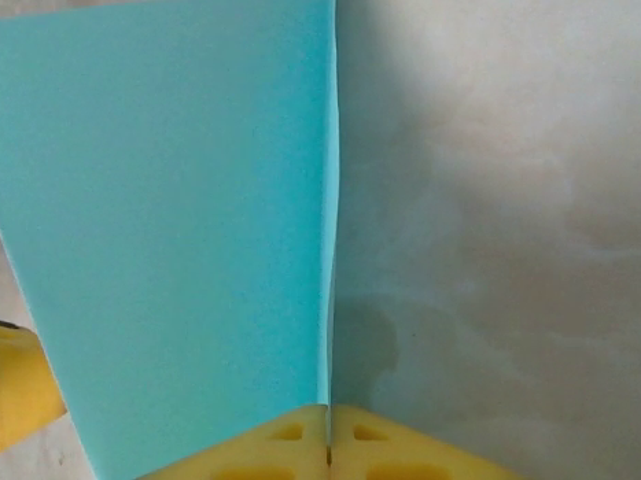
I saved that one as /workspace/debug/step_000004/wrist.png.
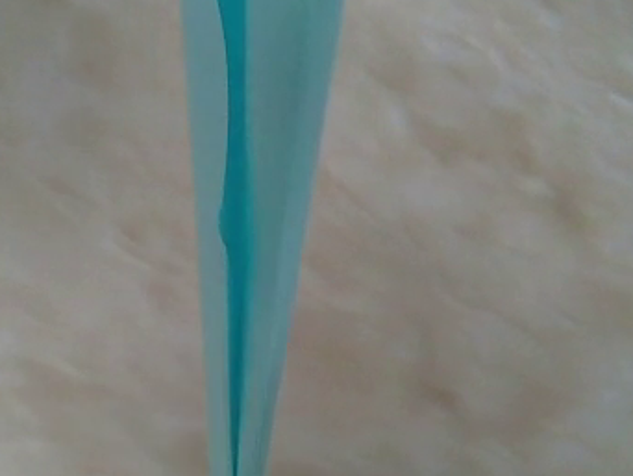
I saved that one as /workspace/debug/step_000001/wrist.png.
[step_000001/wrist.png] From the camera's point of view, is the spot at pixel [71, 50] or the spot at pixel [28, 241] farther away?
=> the spot at pixel [71, 50]
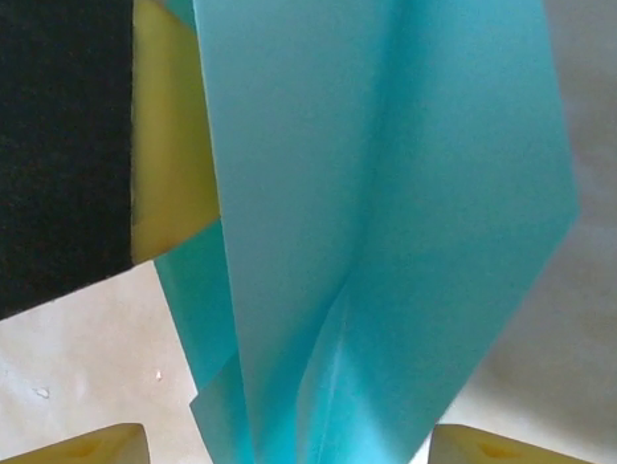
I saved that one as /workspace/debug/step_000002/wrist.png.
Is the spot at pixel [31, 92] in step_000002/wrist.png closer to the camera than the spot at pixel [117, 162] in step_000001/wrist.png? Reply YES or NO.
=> YES
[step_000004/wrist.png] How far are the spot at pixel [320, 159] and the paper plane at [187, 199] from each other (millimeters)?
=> 30 millimetres
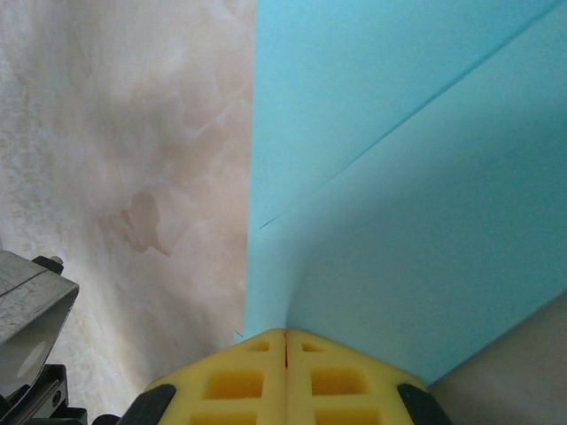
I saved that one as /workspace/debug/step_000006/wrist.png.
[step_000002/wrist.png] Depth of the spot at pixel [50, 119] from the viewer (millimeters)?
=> 61 millimetres
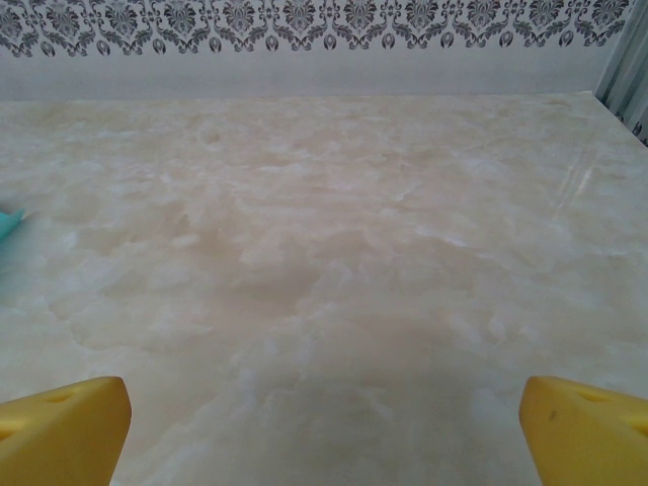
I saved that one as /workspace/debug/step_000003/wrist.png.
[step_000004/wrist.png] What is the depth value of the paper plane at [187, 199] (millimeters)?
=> 108 millimetres
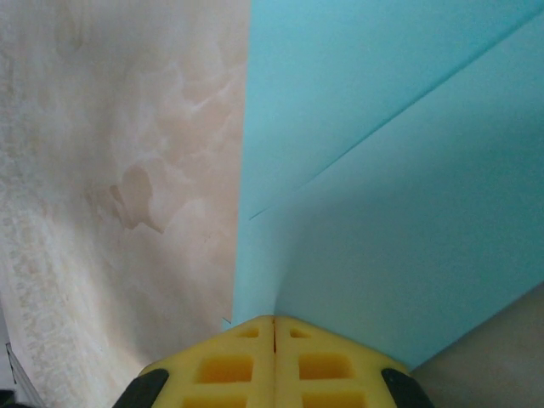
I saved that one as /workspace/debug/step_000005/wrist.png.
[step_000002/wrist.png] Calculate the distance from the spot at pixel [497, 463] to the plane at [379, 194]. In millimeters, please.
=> 54 millimetres
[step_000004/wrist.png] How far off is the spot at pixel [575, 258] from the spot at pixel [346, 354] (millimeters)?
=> 52 millimetres
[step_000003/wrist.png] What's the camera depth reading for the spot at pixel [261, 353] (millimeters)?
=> 203 millimetres
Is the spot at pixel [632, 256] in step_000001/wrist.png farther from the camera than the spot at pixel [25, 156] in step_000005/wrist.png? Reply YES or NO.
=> YES
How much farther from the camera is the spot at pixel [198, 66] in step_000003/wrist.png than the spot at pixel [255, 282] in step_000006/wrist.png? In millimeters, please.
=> 325 millimetres
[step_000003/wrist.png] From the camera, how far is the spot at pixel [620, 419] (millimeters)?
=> 70 millimetres
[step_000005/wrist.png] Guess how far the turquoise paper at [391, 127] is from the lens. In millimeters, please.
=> 63 millimetres
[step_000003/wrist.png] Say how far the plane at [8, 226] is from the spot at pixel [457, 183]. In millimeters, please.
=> 318 millimetres
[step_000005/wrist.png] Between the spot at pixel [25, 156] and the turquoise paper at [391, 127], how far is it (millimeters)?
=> 288 millimetres
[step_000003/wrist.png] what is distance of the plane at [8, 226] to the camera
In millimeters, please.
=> 267 millimetres
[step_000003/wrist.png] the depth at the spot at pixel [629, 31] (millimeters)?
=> 391 millimetres
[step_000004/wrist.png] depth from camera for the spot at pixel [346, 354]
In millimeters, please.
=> 118 millimetres
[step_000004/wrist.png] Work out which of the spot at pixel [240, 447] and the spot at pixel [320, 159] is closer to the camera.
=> the spot at pixel [240, 447]
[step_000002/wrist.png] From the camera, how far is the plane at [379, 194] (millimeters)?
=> 108 millimetres
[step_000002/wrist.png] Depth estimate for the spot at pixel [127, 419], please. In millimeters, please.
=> 150 millimetres
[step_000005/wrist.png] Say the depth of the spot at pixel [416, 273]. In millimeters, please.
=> 65 millimetres
